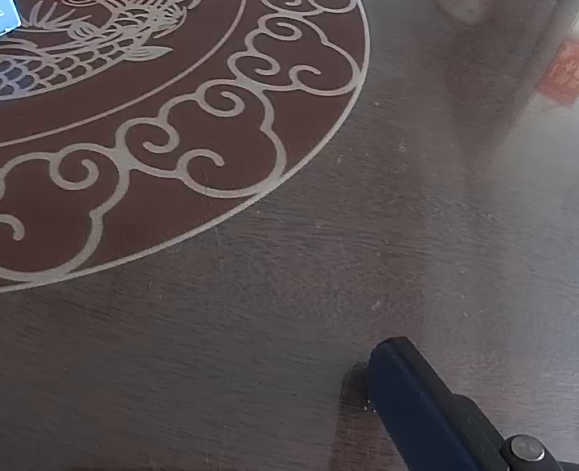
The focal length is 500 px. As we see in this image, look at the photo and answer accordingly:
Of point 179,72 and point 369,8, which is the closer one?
point 179,72

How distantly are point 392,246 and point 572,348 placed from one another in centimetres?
7.7

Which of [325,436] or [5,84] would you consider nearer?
[325,436]

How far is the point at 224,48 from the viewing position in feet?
0.608

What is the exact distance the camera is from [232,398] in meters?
0.118

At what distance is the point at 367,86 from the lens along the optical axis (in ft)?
0.630

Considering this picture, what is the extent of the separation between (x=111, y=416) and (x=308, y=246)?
0.237ft

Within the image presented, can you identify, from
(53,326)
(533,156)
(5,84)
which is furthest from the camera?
(533,156)

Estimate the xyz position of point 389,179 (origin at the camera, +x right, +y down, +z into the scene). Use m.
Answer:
(0.035, -0.018, 0.167)

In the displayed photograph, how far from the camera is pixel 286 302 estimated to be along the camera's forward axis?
135 mm

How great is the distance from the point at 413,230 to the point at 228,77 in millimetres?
87

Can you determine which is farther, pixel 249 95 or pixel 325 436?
pixel 249 95

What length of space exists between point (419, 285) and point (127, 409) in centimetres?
9.0

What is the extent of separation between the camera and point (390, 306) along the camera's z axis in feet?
0.465

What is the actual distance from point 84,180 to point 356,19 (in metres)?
0.150

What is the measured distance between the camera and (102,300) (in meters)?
0.122

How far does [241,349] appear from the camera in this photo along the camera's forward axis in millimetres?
125

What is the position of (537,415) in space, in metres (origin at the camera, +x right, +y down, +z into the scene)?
(0.080, 0.055, 0.133)

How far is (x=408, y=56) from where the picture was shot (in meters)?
0.210

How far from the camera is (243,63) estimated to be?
0.600 ft

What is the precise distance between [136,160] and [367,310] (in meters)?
0.083

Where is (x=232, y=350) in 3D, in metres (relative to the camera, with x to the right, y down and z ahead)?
(-0.014, 0.029, 0.124)

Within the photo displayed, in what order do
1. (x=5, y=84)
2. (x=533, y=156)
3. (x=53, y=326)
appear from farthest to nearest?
(x=533, y=156) → (x=5, y=84) → (x=53, y=326)
